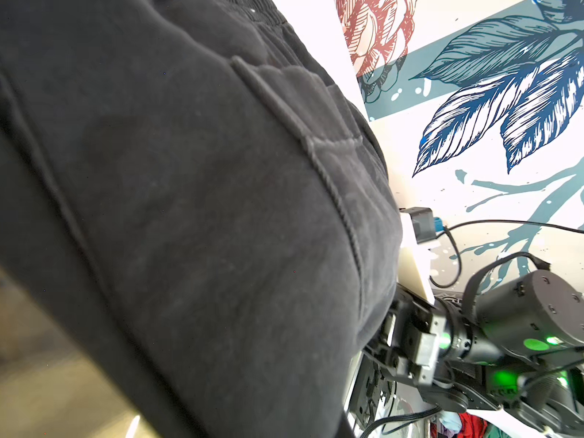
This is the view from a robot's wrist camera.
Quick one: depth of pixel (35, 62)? Approx. 0.050 m.
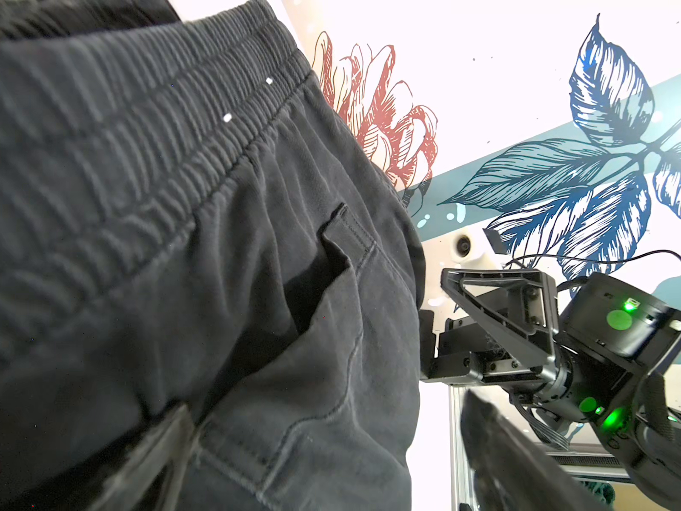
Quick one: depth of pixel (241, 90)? Approx. 0.104 m.
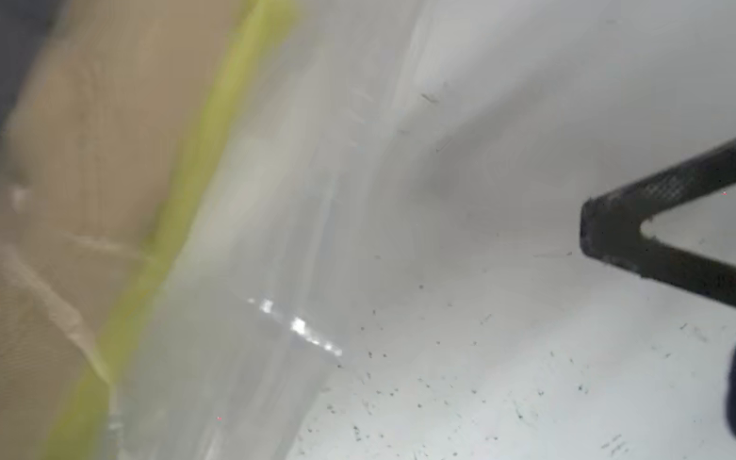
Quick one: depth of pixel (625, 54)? Approx. 0.360 m.
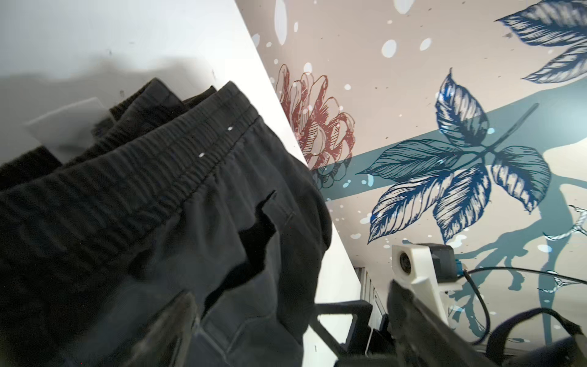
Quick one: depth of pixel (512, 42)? Approx. 0.284 m.
